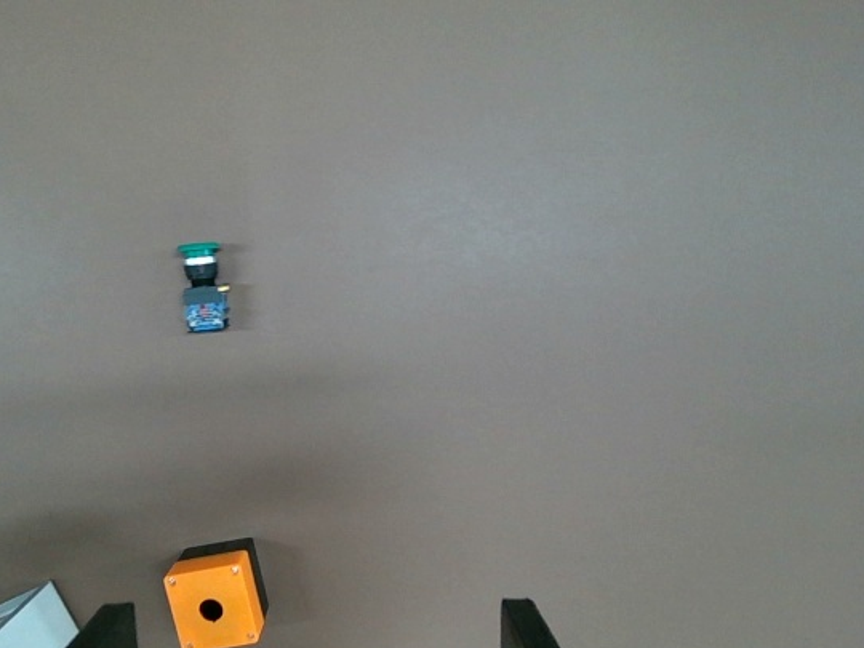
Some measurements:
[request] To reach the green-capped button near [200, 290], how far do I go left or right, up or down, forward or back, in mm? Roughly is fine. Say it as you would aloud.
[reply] Left one hundred twenty-seven millimetres / up one hundred millimetres / forward four hundred millimetres
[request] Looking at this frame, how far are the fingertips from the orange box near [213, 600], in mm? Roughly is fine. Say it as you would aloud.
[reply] Four hundred forty-three millimetres
